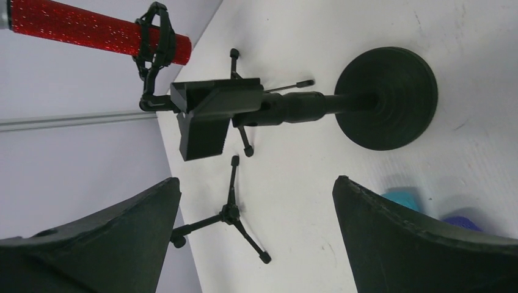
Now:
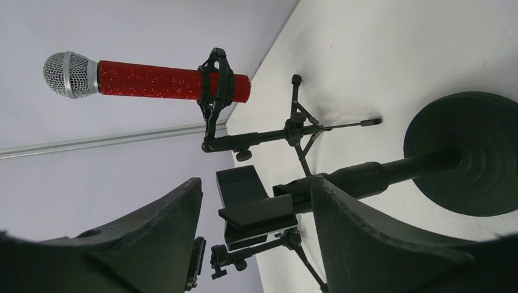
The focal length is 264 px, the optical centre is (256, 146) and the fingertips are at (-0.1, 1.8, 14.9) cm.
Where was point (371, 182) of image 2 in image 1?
[313, 104]
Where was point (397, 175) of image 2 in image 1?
[332, 104]
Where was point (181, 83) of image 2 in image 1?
[116, 32]
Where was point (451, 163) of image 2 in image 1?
[370, 106]
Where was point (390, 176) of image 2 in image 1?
[327, 103]
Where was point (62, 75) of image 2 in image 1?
out of view
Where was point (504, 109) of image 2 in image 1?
[407, 56]
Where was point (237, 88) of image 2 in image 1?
[178, 47]
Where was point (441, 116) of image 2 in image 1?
[363, 67]
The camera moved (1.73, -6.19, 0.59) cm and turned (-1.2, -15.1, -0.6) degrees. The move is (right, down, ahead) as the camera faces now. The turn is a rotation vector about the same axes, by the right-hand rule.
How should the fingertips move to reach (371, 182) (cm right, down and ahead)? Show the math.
Match in image 1: (313, 104)
Lens distortion: small
Corrected for the turn = (313, 104) rotated by (1.2, 15.1, 0.6) degrees = (393, 95)
Disparity in y = 95 - 182 = -87 px
Pixels from centre = 95 - 146 = -51 px
Depth = (focal length * move down - pixels from centre * move ahead) / disparity = (264 * (-6.19) - (-51) * 0.59) / (-87) = (-1634.16 - (-30.09)) / (-87) = -1604.07 / (-87) = 18.4 cm
Right of the camera = (x - centre x) * depth / focal length = (371 - 256) * 18.4 / 264 = 8.0 cm
Down from the camera = (y - centre y) * depth / focal length = (182 - 146) * 18.4 / 264 = 2.5 cm
Offset = (right, down, depth) - fingertips = (8.0, 2.5, 18.4) - (-0.1, 1.8, 14.9) = (8.1, 0.7, 3.5) cm
Would closing now pinch that exact spot? no
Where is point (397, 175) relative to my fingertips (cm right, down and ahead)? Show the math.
Match in image 1: (332, 104)
Lens distortion: small
Corrected for the turn = (332, 104) rotated by (1.2, 15.1, 0.6) degrees = (417, 94)
Disparity in y = 94 - 175 = -81 px
Pixels from centre = 94 - 146 = -52 px
Depth = (focal length * move down - pixels from centre * move ahead) / disparity = (264 * (-6.19) - (-52) * 0.59) / (-81) = (-1634.16 - (-30.68)) / (-81) = -1603.48 / (-81) = 19.8 cm
Right of the camera = (x - centre x) * depth / focal length = (397 - 256) * 19.8 / 264 = 10.6 cm
Down from the camera = (y - centre y) * depth / focal length = (175 - 146) * 19.8 / 264 = 2.2 cm
Offset = (right, down, depth) - fingertips = (10.6, 2.2, 19.8) - (-0.1, 1.8, 14.9) = (10.7, 0.4, 4.9) cm
Would closing now pinch that exact spot? no
